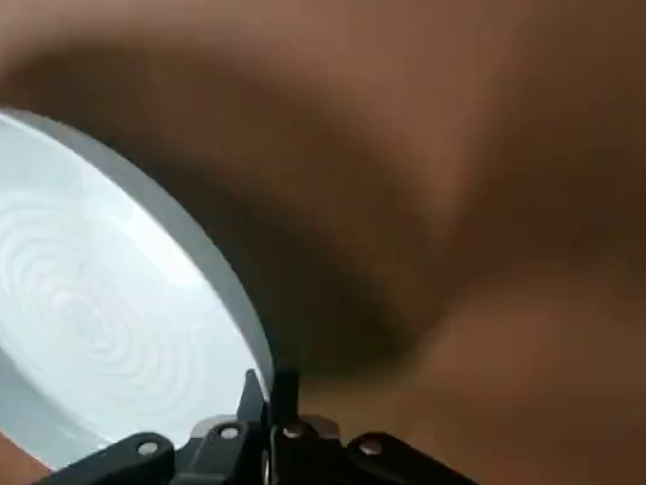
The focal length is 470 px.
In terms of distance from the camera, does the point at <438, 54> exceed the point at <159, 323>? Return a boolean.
False
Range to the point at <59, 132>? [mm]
122
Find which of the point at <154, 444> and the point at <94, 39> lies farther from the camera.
point at <94, 39>
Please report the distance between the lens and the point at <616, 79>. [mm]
111
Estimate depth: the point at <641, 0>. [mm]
101
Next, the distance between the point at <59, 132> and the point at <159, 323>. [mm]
80
